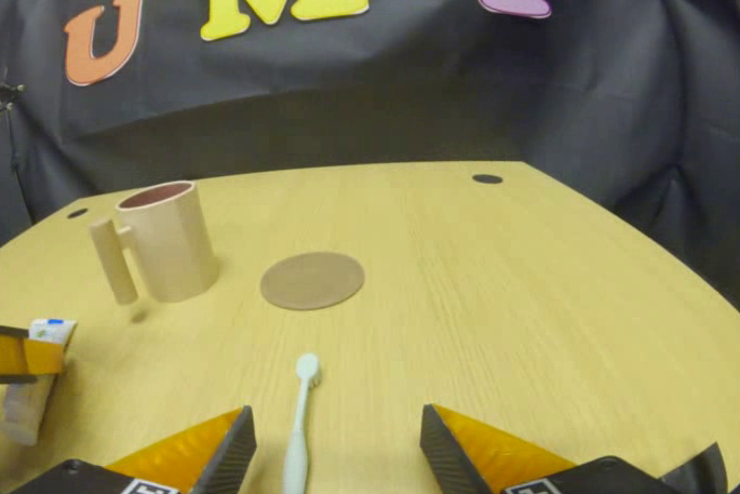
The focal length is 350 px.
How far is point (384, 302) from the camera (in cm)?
25.9
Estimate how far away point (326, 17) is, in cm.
47.9
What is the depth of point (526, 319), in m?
0.220
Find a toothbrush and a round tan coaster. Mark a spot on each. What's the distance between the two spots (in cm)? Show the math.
Toothbrush: at (307, 374), depth: about 18.3 cm
Round tan coaster: at (317, 279), depth: about 29.5 cm
Offset across the image: about 5.3 cm
Depth offset = 29.5 - 18.3 = 11.2 cm
Distance = sqrt(offset across the image^2 + depth offset^2) = sqrt(5.3^2 + 11.2^2) = 12.4 cm
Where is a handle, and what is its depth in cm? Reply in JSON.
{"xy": [105, 234], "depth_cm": 20.7}
